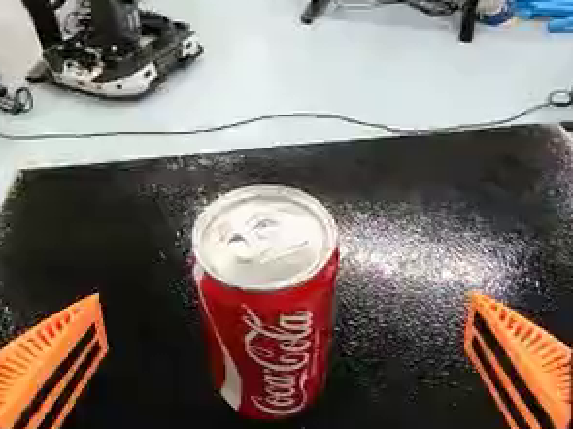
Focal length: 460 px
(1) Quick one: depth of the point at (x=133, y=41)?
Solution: 2038 mm
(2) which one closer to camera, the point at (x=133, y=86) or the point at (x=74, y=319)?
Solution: the point at (x=74, y=319)
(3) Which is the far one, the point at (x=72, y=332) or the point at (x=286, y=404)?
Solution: the point at (x=286, y=404)
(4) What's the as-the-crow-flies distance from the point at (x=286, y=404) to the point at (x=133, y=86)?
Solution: 1947 mm
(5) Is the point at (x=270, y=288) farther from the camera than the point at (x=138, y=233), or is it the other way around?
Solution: the point at (x=138, y=233)
